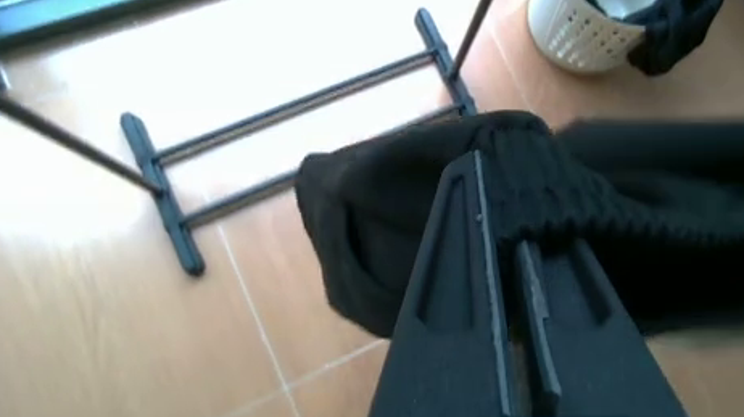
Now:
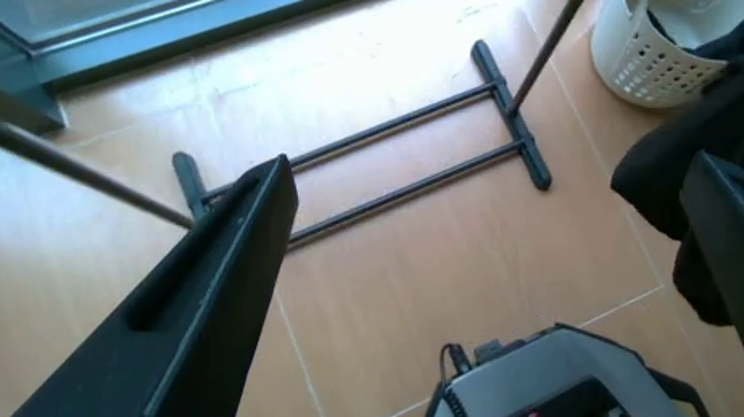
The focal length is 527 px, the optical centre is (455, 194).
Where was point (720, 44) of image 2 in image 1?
[645, 13]
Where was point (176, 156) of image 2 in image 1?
[123, 117]
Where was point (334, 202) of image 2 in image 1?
[283, 160]
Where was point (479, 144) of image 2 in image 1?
[422, 105]
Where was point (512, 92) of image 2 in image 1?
[452, 57]
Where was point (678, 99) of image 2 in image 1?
[606, 63]
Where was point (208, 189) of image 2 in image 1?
[158, 148]
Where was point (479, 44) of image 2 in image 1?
[421, 11]
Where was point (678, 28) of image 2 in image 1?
out of view
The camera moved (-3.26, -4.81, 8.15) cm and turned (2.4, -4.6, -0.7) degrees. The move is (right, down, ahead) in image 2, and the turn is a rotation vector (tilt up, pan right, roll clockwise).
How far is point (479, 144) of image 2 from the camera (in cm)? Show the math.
Match in image 1: (422, 105)
Lens distortion: small
Without the rotation = (422, 105) rotated by (-2.4, 4.6, 0.7) degrees = (465, 128)
Shift in y = 128 - 144 = -16 px
Pixels from centre = 128 - 194 = -66 px
Depth = (focal length * move down - pixels from centre * move ahead) / shift = (527 * (-4.81) - (-66) * 8.15) / (-16) = (-2534.87 - (-537.9)) / (-16) = -1996.97 / (-16) = 124.8 cm
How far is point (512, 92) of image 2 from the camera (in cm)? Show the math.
Match in image 1: (452, 57)
Lens distortion: small
Without the rotation = (452, 57) rotated by (-2.4, 4.6, 0.7) degrees = (496, 80)
Shift in x = 496 - 512 = -16 px
Pixels from centre = 496 - 455 = 41 px
Depth = (focal length * move right - pixels from centre * move ahead) / shift = (527 * (-3.26) - 41 * 8.15) / (-16) = (-1718.02 - 334.15) / (-16) = -2052.17 / (-16) = 128.3 cm
